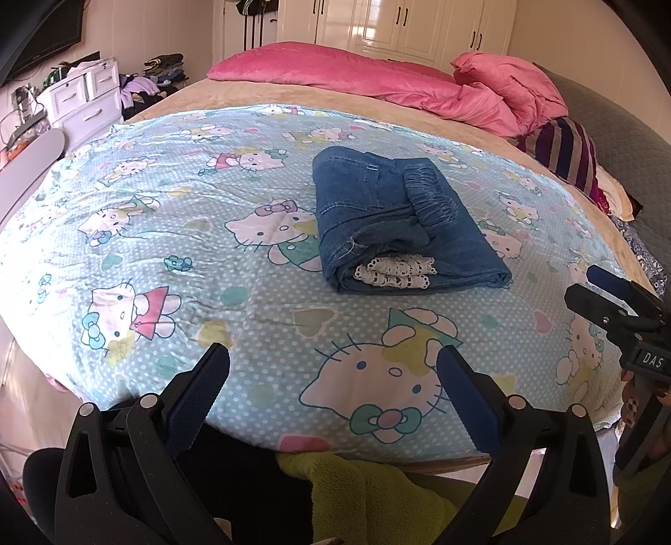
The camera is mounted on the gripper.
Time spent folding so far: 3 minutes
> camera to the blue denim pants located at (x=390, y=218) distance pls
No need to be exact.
20 cm
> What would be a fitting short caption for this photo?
Folded denim on a Hello Kitty bedspread
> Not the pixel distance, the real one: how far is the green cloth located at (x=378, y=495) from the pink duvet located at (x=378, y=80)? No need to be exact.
104 cm
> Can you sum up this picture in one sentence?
A folded blue denim garment lies on a Hello Kitty cover on a bed, with black gripper jaws in the foreground.
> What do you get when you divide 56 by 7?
Dividing 56 by 7 gives 8.
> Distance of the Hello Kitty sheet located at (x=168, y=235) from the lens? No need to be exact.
22 cm
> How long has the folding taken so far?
3 minutes
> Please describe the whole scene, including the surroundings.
A bed is spread with a light blue, polka-dotted Hello Kitty cover, and a folded denim garment with lace trim rests on it. A bright pink duvet and a striped cushion lie toward the far side and the headboard, with white cabinets behind. Black grippers reach in from the bottom and right edges.
